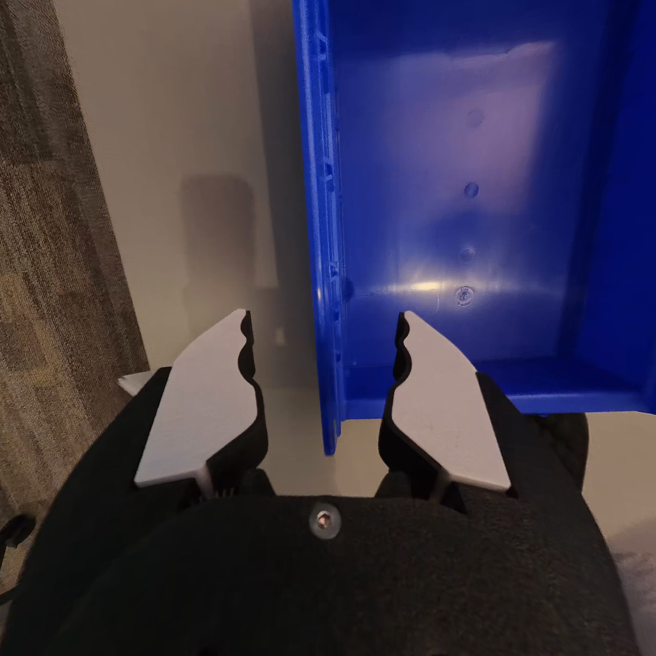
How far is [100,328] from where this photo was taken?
101.6 centimetres

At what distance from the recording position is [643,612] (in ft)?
0.969

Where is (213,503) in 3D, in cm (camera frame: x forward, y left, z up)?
(5.1, 2.1, -3.3)

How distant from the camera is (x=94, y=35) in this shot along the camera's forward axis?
7.11 inches

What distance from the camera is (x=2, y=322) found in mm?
1026

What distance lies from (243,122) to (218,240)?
82 mm

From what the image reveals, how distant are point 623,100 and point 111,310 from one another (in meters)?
1.275

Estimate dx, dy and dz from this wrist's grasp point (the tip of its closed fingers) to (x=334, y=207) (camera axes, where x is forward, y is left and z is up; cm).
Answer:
(0.8, -0.4, 5.9)

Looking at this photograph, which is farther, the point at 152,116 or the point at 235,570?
the point at 152,116

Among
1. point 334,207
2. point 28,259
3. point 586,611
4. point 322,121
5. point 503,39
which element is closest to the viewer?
point 586,611

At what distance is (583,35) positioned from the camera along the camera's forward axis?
0.170m

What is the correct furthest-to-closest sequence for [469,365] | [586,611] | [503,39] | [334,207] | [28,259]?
[28,259] > [503,39] > [334,207] > [469,365] > [586,611]

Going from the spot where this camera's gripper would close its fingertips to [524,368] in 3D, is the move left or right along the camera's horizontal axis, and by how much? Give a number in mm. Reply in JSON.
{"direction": "right", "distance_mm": 151}

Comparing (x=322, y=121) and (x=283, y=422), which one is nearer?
(x=322, y=121)

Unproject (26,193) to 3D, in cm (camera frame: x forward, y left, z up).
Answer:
(90.8, 99.6, 44.5)

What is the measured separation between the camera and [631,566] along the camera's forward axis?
0.949ft

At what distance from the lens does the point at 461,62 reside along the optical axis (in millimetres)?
177

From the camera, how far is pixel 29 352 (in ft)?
3.458

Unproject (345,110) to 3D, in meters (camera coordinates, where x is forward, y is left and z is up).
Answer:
(0.186, -0.012, 0.147)

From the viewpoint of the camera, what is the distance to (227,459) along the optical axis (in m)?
0.065

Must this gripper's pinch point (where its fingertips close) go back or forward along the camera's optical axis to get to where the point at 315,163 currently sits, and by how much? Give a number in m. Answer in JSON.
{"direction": "back", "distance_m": 0.036}

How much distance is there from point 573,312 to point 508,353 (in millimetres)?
56

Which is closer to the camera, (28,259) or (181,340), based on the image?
(181,340)

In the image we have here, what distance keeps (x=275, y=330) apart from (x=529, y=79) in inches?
9.59

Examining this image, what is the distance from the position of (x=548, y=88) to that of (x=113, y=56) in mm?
287

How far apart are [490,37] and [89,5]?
0.841 feet

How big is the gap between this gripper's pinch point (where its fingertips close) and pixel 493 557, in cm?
11.3
